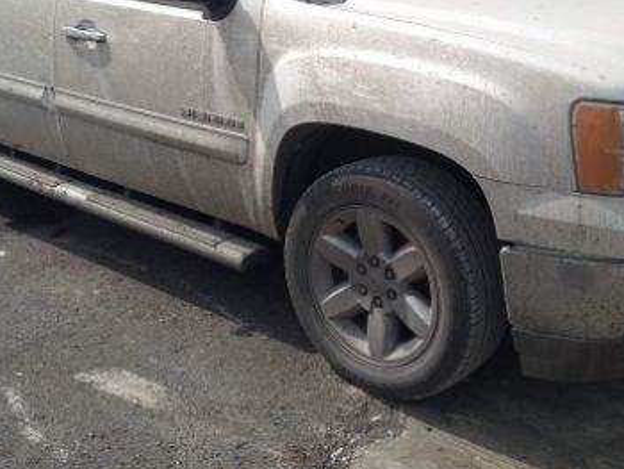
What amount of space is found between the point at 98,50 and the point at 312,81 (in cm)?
118

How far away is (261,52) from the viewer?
11.3 feet

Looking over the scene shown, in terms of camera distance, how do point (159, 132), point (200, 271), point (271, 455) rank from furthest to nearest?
point (200, 271) > point (159, 132) > point (271, 455)

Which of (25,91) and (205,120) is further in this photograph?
(25,91)

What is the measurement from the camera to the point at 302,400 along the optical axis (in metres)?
3.48

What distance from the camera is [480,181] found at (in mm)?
2910

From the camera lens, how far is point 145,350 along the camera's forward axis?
151 inches

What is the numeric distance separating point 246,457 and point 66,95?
6.32ft

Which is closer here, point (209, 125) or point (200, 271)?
point (209, 125)

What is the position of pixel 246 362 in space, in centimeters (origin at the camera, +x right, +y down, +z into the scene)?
(-25, 49, 375)

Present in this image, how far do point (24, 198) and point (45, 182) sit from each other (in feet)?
4.04

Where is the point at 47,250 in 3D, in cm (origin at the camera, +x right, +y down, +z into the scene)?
(-133, 8, 485)

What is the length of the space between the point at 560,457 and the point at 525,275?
70cm

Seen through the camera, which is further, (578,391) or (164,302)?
(164,302)

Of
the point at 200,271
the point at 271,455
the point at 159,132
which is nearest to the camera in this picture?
the point at 271,455

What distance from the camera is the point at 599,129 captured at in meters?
2.69

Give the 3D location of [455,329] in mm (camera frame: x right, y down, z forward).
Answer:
(463, 303, 3105)

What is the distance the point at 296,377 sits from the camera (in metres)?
3.65

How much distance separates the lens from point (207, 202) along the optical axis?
3894 mm

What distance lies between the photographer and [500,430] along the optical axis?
3.33 metres

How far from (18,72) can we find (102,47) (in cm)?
68

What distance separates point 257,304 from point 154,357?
25.3 inches

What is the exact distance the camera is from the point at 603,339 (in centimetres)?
290
